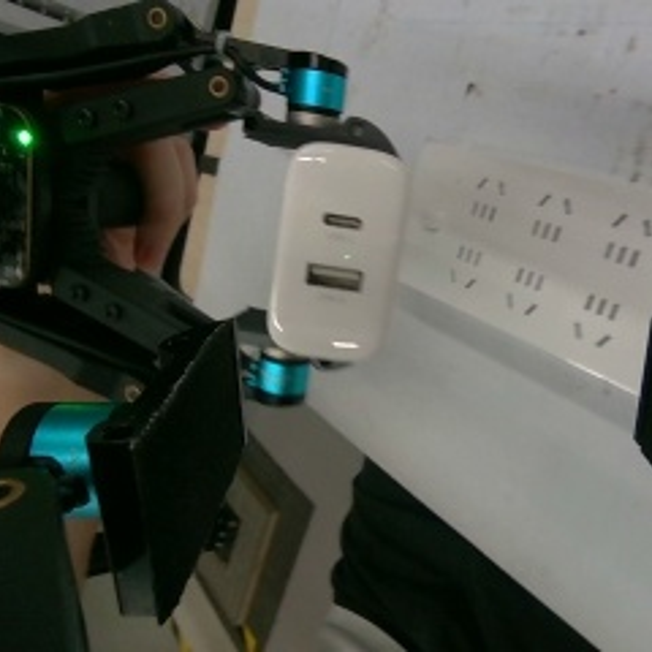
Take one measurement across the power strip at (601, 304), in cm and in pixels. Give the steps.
Actual size ≈ 8.7 cm
Opposite edges: (586, 372), (628, 186)
Size in the image = sqrt((628 - 586)^2 + (372 - 186)^2) = 191 px
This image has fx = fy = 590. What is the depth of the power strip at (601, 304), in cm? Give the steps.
Distance = focal length * actual size / size in the image = 590 * 8.7 / 191 = 26.9 cm
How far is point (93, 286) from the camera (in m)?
0.16
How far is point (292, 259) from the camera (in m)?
0.13
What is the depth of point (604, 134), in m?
0.31
